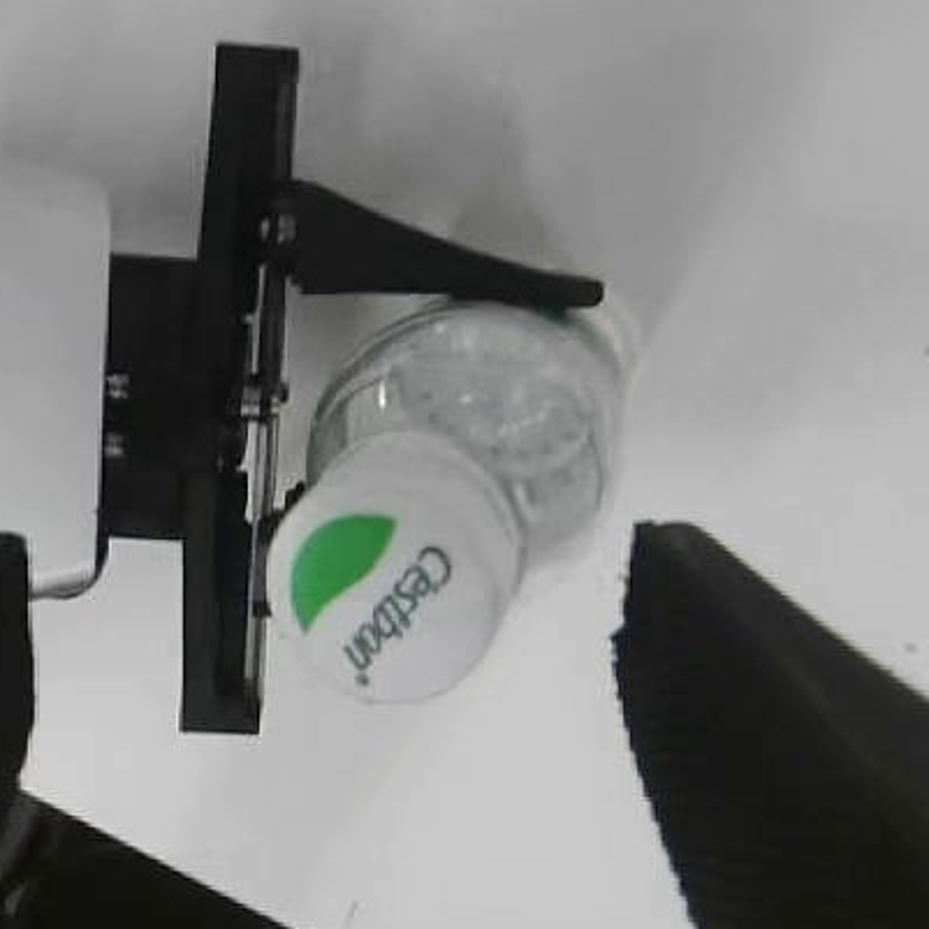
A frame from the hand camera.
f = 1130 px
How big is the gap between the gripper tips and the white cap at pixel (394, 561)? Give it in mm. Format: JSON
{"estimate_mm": 29}
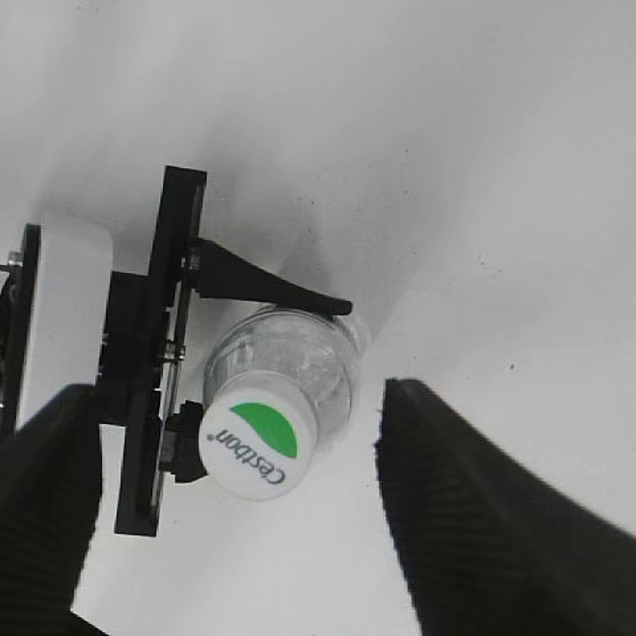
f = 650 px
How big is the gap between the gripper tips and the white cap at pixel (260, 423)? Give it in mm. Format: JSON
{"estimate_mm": 55}
